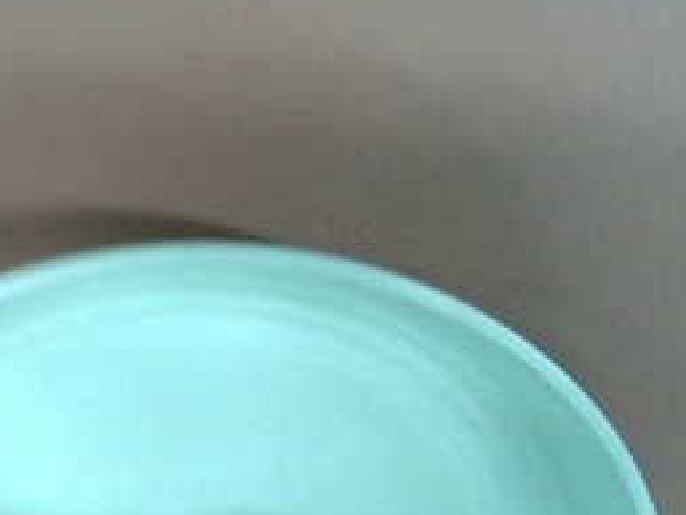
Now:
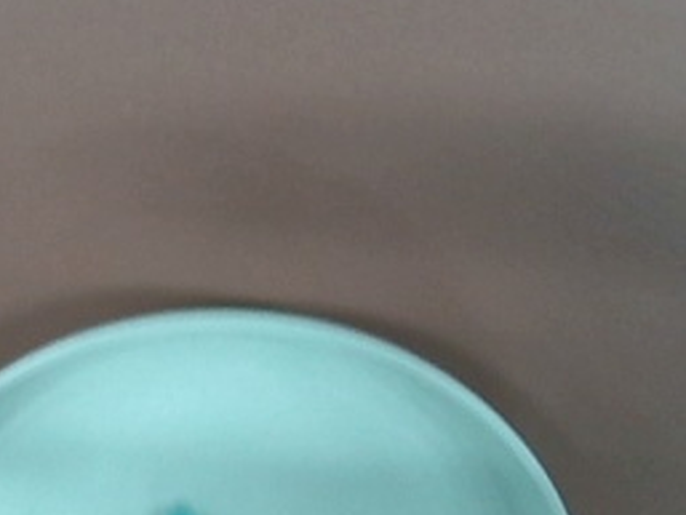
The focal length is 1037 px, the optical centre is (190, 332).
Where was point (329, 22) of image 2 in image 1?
out of view
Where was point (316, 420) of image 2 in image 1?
[332, 400]
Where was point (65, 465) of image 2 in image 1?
out of view
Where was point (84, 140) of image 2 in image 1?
out of view
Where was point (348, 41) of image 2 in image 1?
out of view
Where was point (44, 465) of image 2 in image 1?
out of view
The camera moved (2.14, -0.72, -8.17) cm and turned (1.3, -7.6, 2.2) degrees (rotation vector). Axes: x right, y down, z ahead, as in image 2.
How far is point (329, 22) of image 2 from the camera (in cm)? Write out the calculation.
In image 1: out of view, so can't triangulate
Estimated depth: about 25.0 cm
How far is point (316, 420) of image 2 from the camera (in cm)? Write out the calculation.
In image 1: (332, 400)
Lens distortion: small
Without the rotation = (332, 400) rotated by (-1.3, 7.6, -2.2) degrees = (479, 418)
Parallax in x = 479 - 316 = 163 px
Pixels from centre = 479 - 190 = 289 px
Depth = (focal length * move right - pixels from centre * move ahead) / parallax = (1037 * 2.14 - 289 * (-8.17)) / 163 = (2219.18 - (-2361.13)) / 163 = 4580.31 / 163 = 28.1 cm
